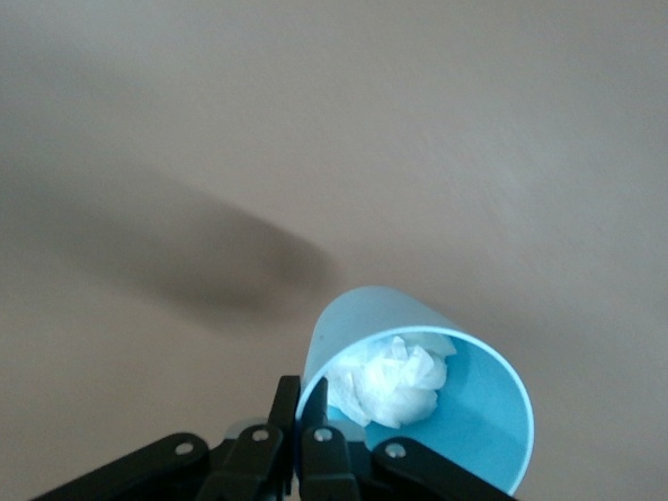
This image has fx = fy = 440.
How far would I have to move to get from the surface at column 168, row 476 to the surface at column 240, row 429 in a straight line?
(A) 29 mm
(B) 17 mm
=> A
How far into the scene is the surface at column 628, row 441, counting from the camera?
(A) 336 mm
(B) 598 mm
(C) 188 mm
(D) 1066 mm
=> A
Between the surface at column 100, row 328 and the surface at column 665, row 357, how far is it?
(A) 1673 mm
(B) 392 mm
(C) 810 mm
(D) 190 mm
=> B
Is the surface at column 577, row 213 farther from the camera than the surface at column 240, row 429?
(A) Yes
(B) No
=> A
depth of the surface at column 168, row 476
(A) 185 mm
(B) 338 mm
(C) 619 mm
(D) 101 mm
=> D
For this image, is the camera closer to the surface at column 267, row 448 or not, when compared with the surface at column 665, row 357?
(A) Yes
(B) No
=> A
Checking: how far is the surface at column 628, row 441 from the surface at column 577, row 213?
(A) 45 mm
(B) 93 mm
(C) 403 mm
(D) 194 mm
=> D
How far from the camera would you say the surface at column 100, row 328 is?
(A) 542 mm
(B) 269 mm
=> B
